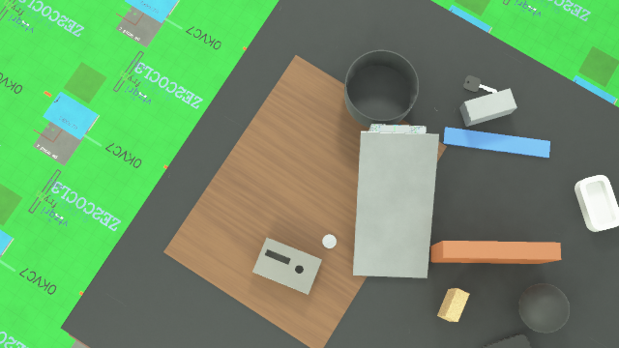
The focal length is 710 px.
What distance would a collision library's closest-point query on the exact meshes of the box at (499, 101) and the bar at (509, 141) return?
5 millimetres
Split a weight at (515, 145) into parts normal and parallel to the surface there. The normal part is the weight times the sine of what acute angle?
90 deg
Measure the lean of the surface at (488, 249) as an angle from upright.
90 deg
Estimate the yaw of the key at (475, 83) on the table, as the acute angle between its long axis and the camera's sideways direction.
20 deg
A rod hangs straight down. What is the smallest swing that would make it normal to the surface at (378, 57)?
88 deg
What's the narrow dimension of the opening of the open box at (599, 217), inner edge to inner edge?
28 millimetres
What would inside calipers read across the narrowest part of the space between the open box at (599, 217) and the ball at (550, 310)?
106 millimetres
